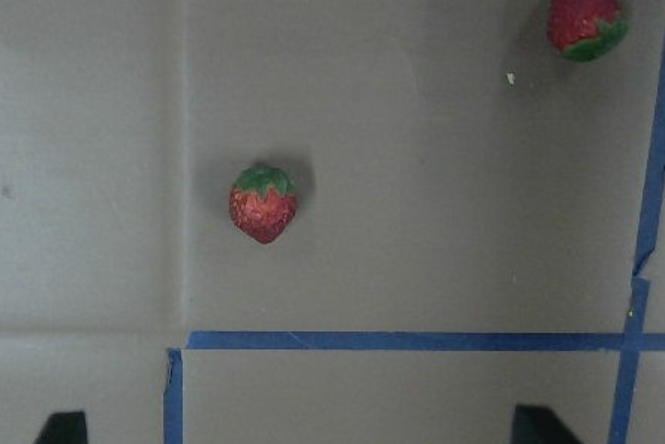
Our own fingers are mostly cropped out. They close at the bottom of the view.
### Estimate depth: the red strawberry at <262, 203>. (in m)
Roughly 0.315 m.

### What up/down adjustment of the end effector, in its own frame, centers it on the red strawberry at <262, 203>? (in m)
It's 0.031 m up.

